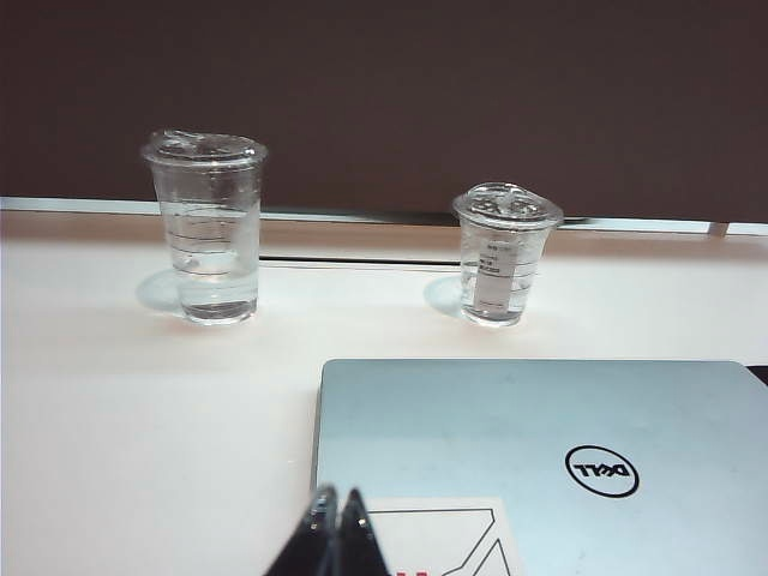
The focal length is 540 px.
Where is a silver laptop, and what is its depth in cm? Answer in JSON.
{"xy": [625, 467], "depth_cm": 31.8}
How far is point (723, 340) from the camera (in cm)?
50.3
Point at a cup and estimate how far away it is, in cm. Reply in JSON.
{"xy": [207, 174], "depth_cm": 40.4}
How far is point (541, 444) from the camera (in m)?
0.331
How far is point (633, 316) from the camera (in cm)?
53.6
